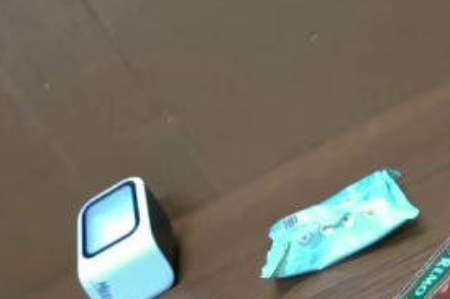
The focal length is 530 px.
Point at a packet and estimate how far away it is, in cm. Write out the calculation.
Pixel: (319, 235)
Endpoints: (267, 261), (402, 193)
Size in pixels = √((402 − 267)² + (261 − 193)²) = 151 px
Actual size ≈ 12.4 cm
Depth = focal length × actual size / size in pixels = 530 × 12.4 / 151 = 43.5 cm
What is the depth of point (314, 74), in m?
0.616
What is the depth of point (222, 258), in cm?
54.0
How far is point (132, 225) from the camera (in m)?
0.553
